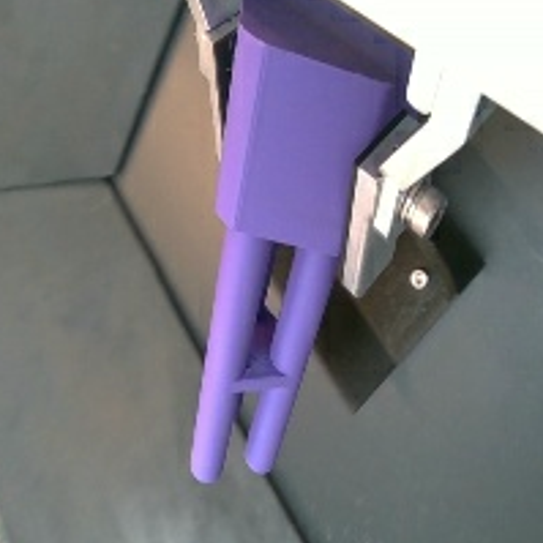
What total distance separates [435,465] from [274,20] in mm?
258

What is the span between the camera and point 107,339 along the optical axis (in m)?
0.410

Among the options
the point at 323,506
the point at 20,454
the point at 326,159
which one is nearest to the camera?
the point at 326,159

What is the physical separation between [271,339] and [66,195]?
364mm

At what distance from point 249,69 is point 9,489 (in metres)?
0.392

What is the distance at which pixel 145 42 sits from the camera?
1.265ft

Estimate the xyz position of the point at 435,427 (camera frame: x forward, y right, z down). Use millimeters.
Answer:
(290, 114, 81)

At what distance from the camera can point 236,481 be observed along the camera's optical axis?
37.1 cm

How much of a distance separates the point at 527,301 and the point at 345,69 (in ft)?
0.657

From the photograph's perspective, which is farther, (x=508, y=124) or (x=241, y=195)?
(x=508, y=124)

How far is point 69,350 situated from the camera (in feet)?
1.338

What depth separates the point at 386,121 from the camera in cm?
11.7

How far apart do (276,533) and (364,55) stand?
32.0 cm

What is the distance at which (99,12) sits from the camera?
0.374 m

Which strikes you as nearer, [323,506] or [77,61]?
[323,506]

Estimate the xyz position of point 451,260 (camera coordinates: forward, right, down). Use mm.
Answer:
(223, 95, -4)

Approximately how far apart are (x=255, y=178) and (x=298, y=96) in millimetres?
21

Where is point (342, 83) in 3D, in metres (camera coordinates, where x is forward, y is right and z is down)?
(0.111, 0.019, -0.037)

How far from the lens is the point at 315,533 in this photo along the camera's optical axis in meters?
0.361

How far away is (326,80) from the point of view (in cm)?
11.1

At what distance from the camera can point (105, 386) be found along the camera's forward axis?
397mm

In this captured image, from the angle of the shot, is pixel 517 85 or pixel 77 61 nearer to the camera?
pixel 517 85

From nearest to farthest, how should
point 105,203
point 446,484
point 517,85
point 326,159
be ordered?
point 517,85
point 326,159
point 446,484
point 105,203
